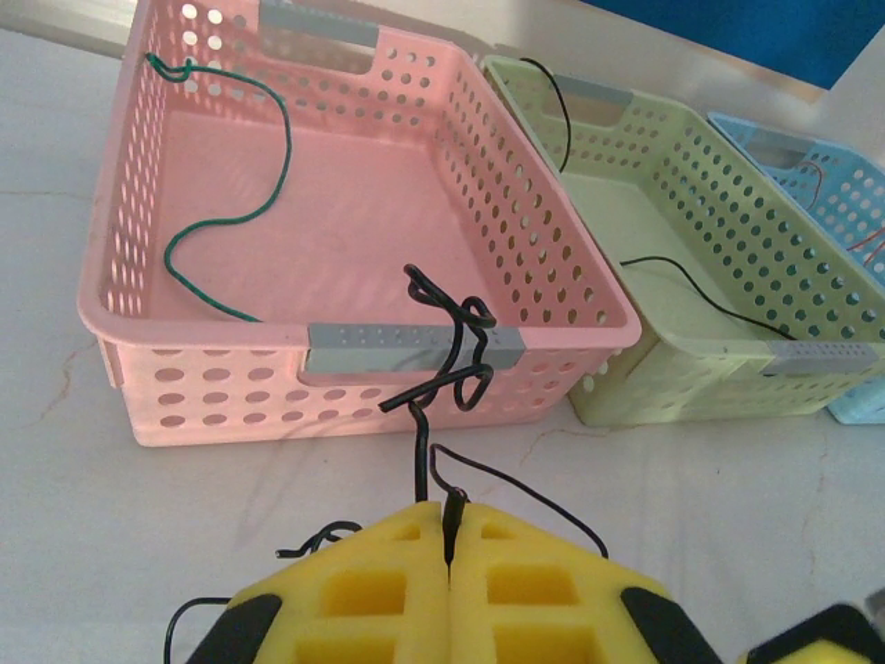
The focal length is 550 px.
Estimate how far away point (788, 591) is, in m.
0.27
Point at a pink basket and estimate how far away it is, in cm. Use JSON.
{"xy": [416, 172], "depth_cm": 41.6}
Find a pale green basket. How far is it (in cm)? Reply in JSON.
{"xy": [656, 183], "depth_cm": 50.7}
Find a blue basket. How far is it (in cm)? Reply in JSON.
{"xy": [831, 180], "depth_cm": 56.1}
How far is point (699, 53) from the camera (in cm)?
47.2
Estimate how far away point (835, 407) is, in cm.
36.9
